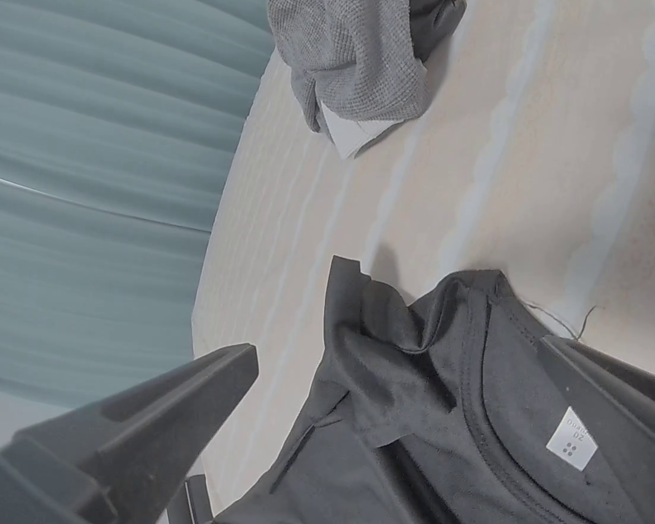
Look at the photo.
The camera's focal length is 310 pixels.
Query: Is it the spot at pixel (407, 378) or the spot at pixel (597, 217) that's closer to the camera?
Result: The spot at pixel (597, 217) is in front.
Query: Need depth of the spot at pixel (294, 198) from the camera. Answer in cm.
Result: 42.5 centimeters or so.
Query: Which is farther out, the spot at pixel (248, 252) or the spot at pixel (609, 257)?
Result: That would be the spot at pixel (248, 252).
